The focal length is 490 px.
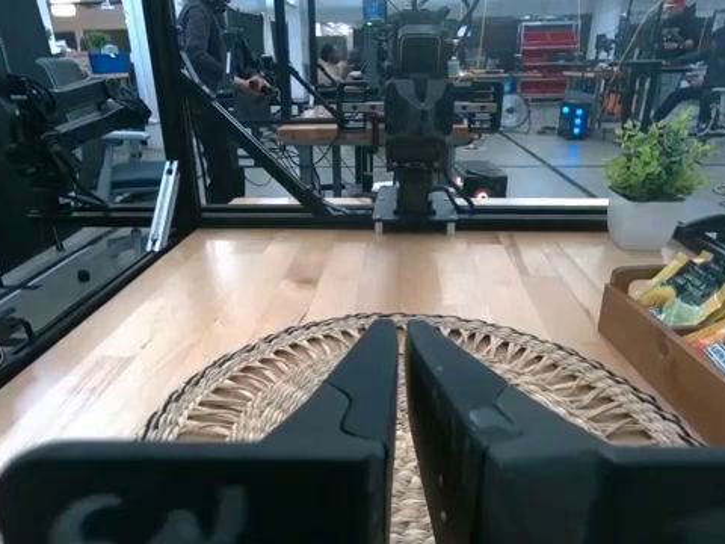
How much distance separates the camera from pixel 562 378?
398mm

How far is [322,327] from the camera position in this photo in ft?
1.566

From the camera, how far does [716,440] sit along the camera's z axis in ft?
1.070

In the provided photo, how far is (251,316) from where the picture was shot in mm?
508

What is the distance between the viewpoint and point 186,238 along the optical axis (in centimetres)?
75.2

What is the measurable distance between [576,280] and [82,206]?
2.592 feet

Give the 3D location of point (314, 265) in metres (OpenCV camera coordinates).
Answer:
(-0.063, -0.009, 0.636)

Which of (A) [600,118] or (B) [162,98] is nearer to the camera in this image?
(B) [162,98]

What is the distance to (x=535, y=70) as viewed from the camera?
15.461 ft

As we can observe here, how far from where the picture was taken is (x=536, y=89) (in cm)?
476.4

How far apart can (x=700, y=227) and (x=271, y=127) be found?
1752mm

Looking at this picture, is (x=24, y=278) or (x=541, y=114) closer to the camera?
(x=24, y=278)

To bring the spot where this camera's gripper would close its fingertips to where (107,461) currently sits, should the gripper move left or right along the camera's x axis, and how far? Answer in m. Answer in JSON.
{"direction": "left", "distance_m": 0.024}

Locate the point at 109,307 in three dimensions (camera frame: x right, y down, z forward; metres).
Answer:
(-0.286, 0.040, 0.537)

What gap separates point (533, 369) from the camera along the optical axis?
411mm

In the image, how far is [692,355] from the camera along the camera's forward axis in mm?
348

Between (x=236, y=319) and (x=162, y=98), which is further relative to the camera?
(x=162, y=98)

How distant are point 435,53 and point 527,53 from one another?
473.2 centimetres

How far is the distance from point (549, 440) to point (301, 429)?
3.1cm

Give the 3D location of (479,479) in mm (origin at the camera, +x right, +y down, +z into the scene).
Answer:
(15, 27, 63)

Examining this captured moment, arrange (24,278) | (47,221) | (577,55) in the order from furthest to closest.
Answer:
(577,55), (24,278), (47,221)

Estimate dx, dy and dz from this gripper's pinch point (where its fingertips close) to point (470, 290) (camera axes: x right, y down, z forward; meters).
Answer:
(0.115, 0.003, 0.447)

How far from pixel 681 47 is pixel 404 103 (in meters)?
5.536

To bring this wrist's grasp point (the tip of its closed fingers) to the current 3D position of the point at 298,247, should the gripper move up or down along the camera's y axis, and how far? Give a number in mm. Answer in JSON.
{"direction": "up", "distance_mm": 54}

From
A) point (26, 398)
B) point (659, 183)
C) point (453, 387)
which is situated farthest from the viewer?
point (659, 183)

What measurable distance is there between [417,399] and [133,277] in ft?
2.005

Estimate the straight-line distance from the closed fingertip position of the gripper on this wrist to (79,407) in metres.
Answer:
0.363
